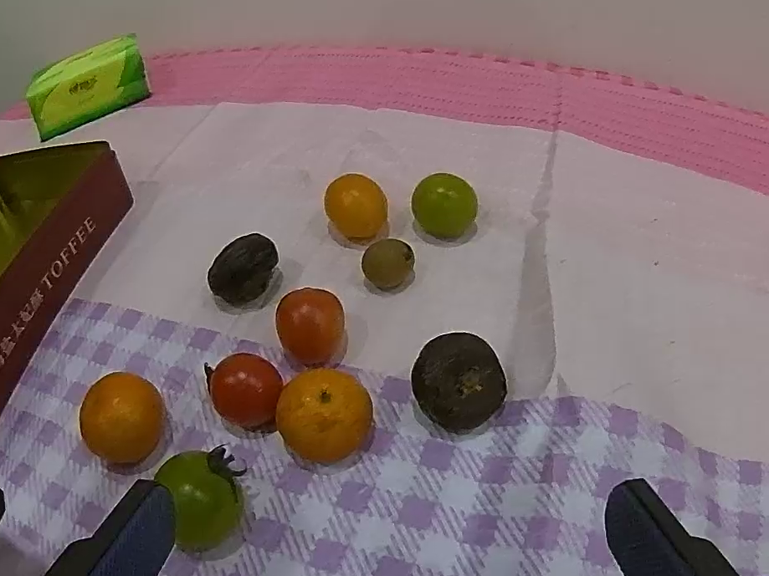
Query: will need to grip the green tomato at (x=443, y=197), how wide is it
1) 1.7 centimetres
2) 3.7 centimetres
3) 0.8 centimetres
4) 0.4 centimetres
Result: 2
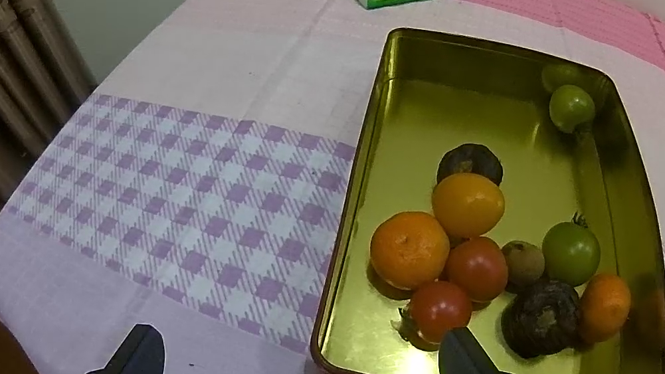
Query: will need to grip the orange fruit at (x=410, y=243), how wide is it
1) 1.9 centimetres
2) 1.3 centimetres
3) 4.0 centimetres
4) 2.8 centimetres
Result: 3
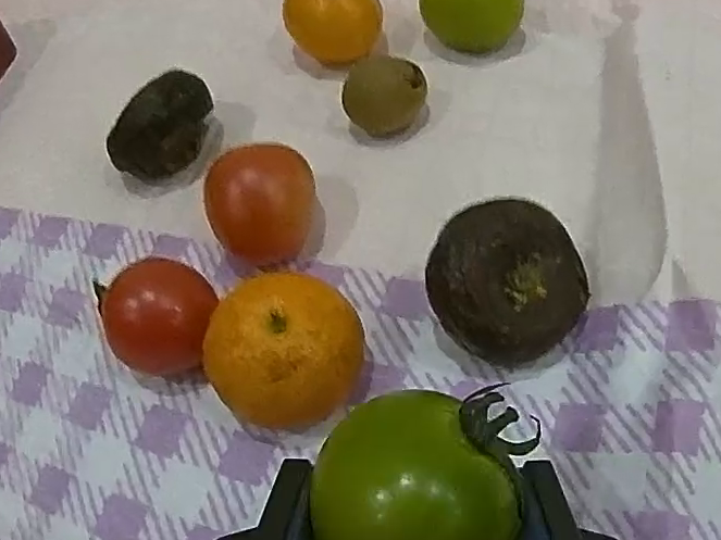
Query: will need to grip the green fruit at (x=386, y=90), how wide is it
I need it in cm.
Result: 2.5 centimetres
